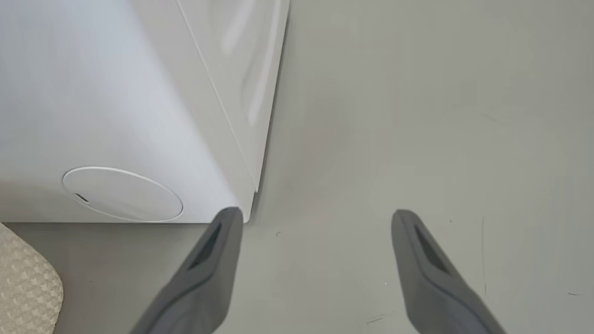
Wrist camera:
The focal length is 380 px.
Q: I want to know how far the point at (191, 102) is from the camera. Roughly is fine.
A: Looks like 10 inches.
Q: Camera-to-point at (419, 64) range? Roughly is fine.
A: Roughly 19 inches from the viewpoint.
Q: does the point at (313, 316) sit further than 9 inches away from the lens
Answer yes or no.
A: yes
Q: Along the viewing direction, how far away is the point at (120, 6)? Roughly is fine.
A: Around 7 inches.
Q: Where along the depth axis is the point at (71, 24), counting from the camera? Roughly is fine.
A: I'd say 8 inches.
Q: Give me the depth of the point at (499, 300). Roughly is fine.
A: It's 12 inches away.
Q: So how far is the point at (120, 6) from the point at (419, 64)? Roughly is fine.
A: ~16 inches
